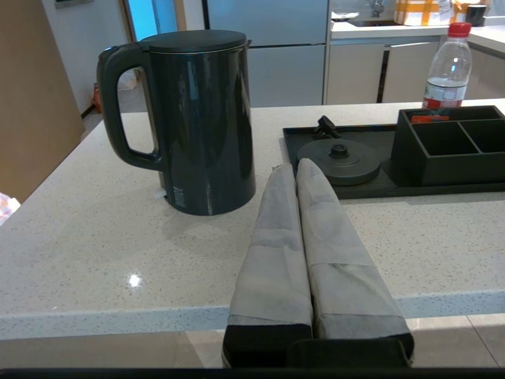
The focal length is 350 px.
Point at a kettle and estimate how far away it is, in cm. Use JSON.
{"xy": [200, 121], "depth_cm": 42.6}
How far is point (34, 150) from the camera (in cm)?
235.5
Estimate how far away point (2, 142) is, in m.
2.036
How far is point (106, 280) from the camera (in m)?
0.403
